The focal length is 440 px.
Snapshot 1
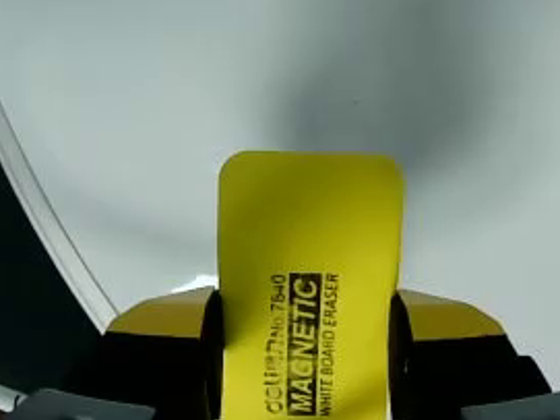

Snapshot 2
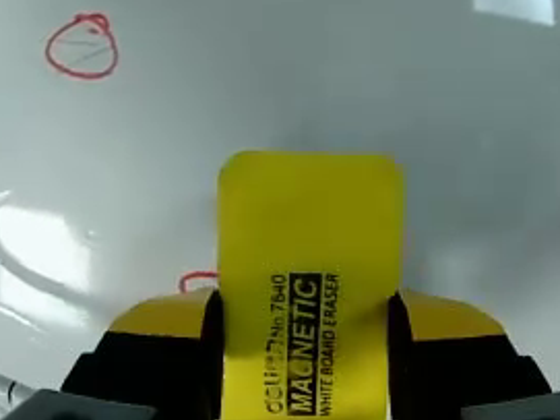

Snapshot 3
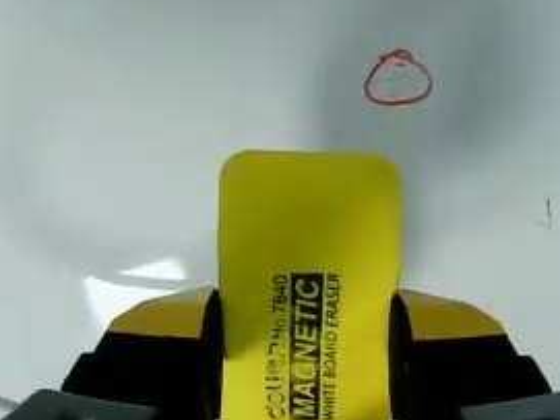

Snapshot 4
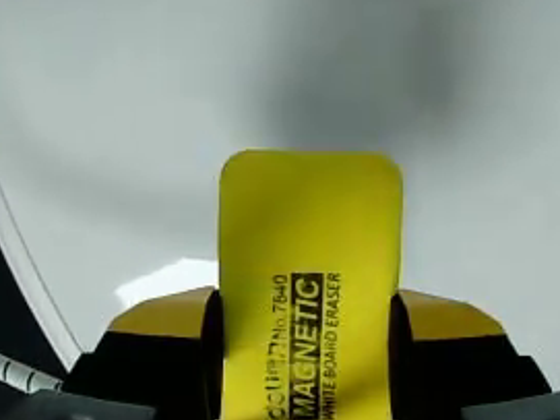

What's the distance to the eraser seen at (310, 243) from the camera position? 103 mm
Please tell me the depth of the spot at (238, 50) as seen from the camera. 199 mm
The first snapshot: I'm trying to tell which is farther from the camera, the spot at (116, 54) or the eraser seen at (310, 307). The spot at (116, 54)
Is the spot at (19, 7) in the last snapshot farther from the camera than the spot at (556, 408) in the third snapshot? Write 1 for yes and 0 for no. 1
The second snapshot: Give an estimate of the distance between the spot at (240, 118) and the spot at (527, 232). 132 mm
